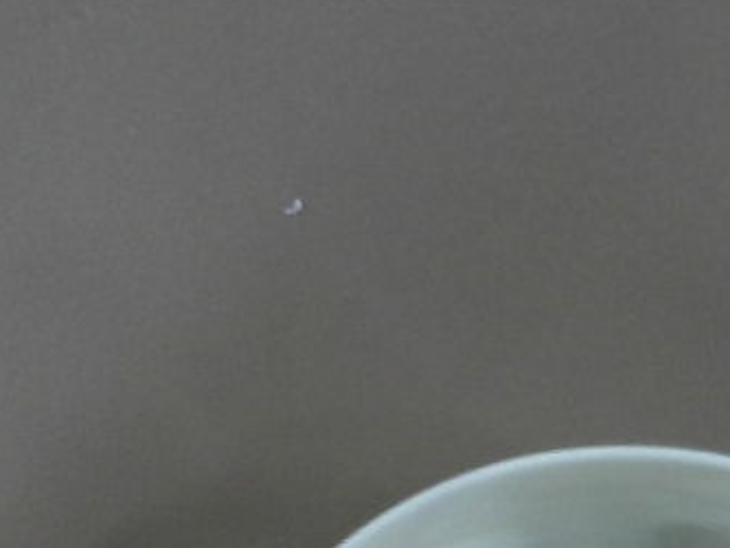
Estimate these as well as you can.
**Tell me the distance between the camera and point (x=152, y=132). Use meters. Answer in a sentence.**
I'd say 0.19 m.

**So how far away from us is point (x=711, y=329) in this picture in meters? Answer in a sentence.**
It's 0.17 m away.

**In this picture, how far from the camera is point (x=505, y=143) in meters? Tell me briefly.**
Depth: 0.18 m.

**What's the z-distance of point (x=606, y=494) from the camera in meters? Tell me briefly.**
About 0.16 m.

